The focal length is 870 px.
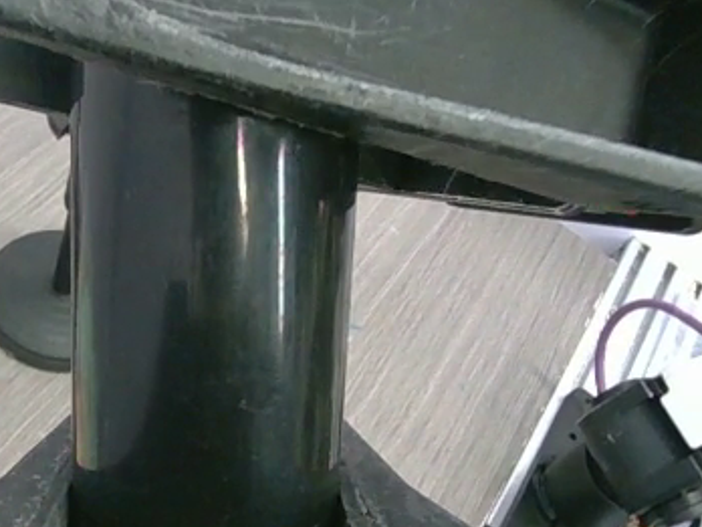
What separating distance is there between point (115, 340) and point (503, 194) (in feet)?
0.173

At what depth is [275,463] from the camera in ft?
0.328

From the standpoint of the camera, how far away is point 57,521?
9.2 cm

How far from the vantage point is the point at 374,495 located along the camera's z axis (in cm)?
10.0

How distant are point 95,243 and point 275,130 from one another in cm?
2.4

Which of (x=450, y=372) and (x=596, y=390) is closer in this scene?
(x=450, y=372)

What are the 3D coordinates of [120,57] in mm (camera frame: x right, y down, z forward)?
(-22, -20, 82)

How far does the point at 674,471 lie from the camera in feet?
1.764

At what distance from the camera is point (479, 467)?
2.136 feet

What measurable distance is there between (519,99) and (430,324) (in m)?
0.618

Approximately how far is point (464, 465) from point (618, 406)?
5.26 inches

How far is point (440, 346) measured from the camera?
704mm

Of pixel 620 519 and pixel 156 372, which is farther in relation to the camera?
pixel 620 519

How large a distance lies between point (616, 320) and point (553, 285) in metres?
0.059

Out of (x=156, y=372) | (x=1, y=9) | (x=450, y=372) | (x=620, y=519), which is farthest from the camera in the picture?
(x=450, y=372)

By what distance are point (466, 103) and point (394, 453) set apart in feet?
1.811

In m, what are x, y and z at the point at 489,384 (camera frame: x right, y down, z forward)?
(0.105, 0.096, 0.702)

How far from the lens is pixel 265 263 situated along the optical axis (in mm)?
97

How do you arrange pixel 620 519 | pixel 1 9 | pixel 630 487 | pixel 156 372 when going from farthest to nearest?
pixel 620 519
pixel 630 487
pixel 156 372
pixel 1 9

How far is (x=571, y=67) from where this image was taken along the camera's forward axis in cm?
10.3

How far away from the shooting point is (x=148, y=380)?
96mm

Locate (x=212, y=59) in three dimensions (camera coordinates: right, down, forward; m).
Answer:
(-0.014, -0.020, 0.085)
